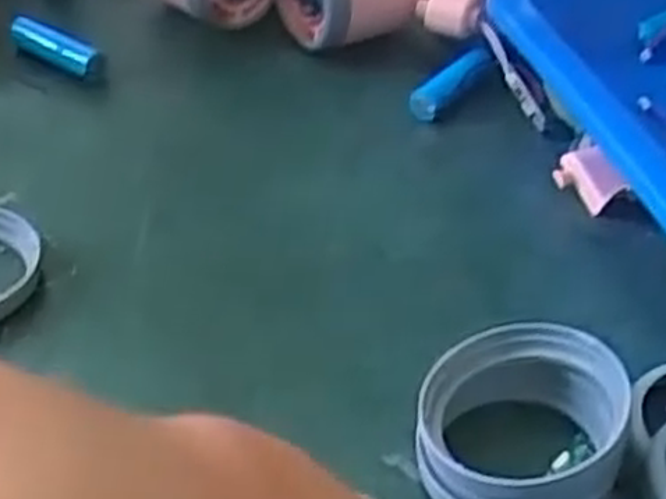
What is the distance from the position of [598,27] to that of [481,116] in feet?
0.223

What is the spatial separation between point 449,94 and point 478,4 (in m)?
0.043

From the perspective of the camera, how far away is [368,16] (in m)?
0.554

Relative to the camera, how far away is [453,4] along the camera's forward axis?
0.488 m

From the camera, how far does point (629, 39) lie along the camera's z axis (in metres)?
0.483

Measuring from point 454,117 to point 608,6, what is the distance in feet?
0.286

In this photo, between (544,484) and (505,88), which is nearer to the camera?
(544,484)

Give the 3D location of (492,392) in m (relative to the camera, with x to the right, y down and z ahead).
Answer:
(0.050, 0.045, 0.339)

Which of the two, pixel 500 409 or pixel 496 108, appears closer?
pixel 500 409

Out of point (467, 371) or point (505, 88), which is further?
point (505, 88)

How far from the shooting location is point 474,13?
483 millimetres

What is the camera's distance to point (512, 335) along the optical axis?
0.327m

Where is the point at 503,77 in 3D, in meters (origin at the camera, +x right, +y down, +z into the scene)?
(0.075, -0.076, 0.471)

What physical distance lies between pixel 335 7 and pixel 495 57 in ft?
0.252

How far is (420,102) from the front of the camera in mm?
458

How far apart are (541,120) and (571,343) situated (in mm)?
169

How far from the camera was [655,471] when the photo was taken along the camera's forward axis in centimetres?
29.8

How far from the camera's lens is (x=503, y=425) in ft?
1.132

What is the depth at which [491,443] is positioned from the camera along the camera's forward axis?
13.78 inches

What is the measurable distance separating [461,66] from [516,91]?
3.0 cm

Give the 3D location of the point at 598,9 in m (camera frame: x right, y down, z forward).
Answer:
(0.119, -0.108, 0.478)
